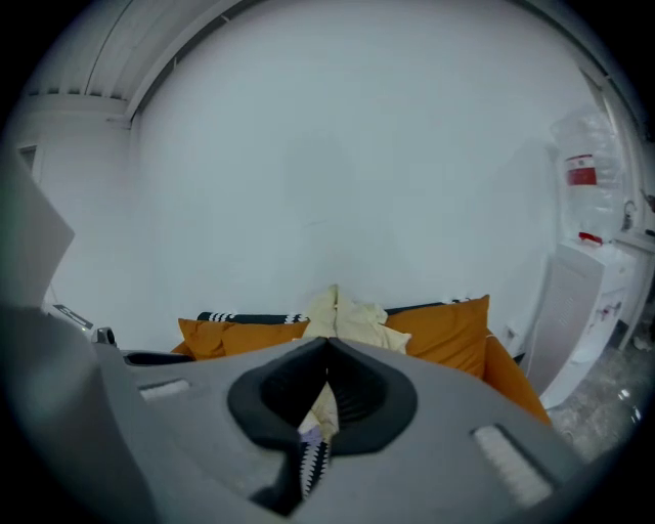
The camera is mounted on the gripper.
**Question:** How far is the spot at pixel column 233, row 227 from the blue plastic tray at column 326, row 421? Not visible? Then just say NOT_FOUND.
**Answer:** NOT_FOUND

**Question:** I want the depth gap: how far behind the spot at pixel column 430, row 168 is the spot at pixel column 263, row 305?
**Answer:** ~318 mm

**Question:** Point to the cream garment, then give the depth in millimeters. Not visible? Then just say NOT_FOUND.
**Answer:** column 348, row 317, 427 mm

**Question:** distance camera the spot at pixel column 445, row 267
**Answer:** ~469 mm

